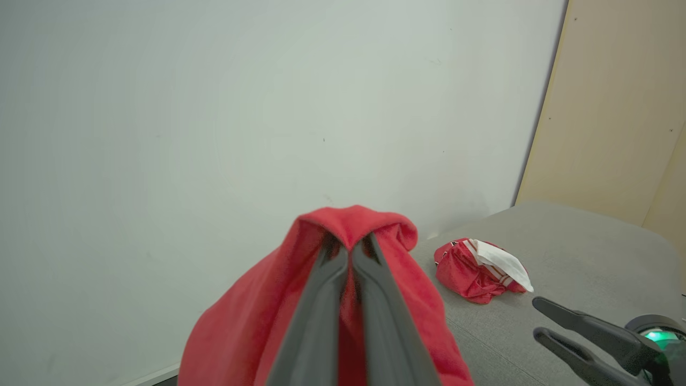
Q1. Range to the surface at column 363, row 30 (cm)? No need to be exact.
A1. 66 centimeters

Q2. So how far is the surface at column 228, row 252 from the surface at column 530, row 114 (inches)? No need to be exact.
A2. 55 inches

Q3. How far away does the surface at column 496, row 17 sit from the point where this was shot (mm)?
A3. 940 millimeters

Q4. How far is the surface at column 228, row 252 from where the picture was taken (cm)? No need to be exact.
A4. 62 centimeters

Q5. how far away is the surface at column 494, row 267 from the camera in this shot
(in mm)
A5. 503 millimeters

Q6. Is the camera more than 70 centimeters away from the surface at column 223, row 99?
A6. no

